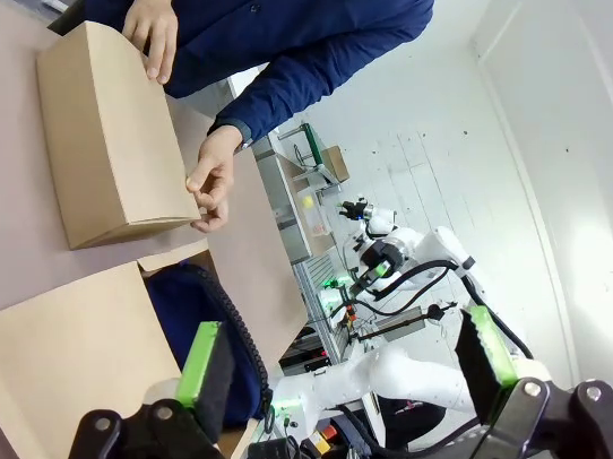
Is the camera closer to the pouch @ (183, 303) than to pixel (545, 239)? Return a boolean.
True
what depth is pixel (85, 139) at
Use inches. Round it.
14
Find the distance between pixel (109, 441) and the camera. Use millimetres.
80
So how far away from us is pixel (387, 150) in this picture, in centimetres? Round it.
330
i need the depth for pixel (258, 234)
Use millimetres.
1036
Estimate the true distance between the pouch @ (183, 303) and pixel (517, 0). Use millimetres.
2867
